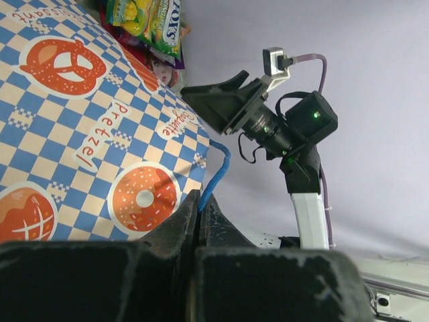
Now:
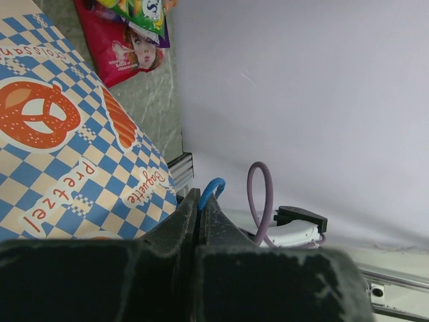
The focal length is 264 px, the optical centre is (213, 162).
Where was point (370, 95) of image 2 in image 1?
[368, 111]
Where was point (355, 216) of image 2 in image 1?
[359, 226]
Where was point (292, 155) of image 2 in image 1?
hidden
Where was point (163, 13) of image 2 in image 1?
[180, 39]
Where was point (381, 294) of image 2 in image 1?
[386, 304]
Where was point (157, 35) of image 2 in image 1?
[174, 58]
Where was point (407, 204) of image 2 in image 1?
[409, 215]
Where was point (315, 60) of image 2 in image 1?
[316, 79]
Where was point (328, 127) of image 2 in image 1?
[329, 140]
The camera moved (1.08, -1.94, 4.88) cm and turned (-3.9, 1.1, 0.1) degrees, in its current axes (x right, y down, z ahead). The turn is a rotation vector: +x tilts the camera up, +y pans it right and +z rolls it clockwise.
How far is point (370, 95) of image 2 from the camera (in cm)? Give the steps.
Match in image 1: (368, 111)
Lens distortion: small
Without the rotation = (368, 111) rotated by (3.9, -1.1, -0.1) degrees = (363, 92)
Disparity in x = 363 - 370 = -7 px, too small to triangulate
Depth ≈ 66.0 cm
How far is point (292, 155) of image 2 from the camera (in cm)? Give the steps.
Match in image 1: hidden, so can't triangulate
Depth ≈ 79.3 cm
